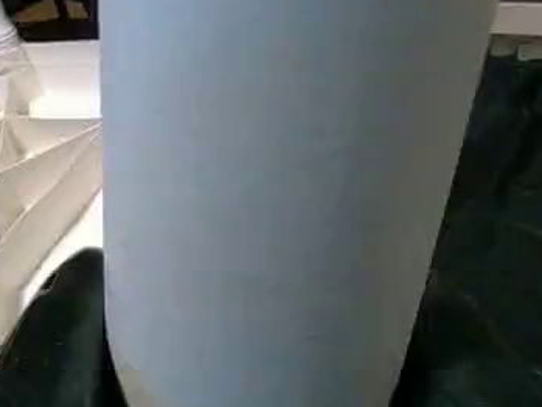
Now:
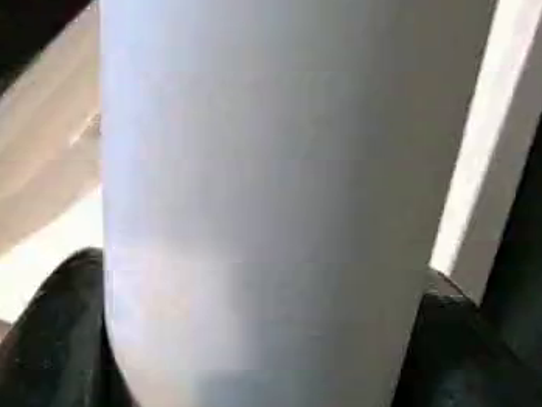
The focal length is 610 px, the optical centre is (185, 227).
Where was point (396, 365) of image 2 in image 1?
on the gripper
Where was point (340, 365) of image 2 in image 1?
on the gripper
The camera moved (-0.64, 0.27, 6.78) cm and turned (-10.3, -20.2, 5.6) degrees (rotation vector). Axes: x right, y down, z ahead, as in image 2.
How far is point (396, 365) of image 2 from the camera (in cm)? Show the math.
Same point in image 1: it moves with the camera, so can't triangulate
Estimated depth ≈ 7.5 cm
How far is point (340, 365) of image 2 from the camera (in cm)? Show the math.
Same point in image 1: it moves with the camera, so can't triangulate
Estimated depth ≈ 6.8 cm
